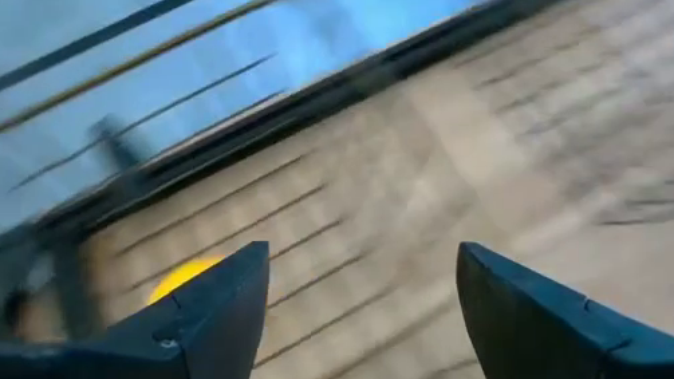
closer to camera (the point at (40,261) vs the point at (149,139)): the point at (40,261)
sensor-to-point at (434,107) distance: 33.0 cm
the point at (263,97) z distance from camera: 34.5 cm
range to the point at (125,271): 30.1 cm
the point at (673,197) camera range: 28.5 cm
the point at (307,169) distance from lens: 32.0 cm
